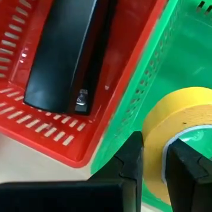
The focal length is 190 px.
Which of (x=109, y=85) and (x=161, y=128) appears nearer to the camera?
(x=161, y=128)

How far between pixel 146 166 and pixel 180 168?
0.024 meters

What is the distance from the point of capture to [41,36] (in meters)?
0.126

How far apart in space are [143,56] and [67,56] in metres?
0.047

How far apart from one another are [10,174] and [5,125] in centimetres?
9.1

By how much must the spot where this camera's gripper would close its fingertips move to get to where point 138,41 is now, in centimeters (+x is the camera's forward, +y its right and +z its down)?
(0.1, -0.9, -5.5)

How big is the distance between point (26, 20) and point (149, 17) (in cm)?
11.3

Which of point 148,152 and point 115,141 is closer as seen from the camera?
point 148,152

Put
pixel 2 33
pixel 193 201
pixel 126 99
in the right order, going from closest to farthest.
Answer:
pixel 193 201 → pixel 126 99 → pixel 2 33

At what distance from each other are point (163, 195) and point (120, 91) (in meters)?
0.061

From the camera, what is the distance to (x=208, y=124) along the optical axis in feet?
0.263

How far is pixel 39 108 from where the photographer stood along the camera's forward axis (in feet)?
0.404

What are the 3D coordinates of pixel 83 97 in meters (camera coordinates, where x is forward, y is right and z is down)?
(0.164, -0.018, -0.007)

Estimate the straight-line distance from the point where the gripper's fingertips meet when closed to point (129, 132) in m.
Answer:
0.068

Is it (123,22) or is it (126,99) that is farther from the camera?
(123,22)

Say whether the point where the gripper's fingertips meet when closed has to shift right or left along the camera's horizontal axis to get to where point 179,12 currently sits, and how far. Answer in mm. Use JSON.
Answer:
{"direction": "right", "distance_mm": 31}

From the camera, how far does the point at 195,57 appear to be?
0.153 metres

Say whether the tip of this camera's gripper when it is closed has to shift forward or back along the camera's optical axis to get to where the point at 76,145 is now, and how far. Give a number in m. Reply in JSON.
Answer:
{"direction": "forward", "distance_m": 0.032}

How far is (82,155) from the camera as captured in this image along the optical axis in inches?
4.88

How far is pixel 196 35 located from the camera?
0.150 metres

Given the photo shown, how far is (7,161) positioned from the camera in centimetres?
19.9

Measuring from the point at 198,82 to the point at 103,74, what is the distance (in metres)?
0.082

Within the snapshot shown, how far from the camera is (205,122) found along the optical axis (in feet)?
0.263

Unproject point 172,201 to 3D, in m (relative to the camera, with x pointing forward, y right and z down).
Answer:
(0.080, 0.029, 0.042)

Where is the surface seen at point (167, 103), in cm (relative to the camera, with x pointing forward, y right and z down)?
(9.1, 3.0, -0.1)

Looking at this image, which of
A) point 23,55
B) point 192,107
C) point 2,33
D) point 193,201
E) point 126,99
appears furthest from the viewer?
point 23,55

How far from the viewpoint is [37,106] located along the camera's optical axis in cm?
12.4
